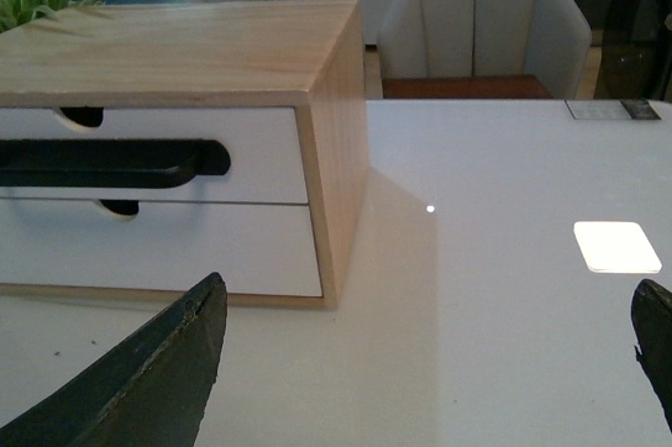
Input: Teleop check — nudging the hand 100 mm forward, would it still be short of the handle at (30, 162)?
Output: Yep.
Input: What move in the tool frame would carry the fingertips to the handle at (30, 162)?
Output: Shift 268 mm to the left, 94 mm down and 236 mm forward.
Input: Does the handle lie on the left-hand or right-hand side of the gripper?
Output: Left, I think.
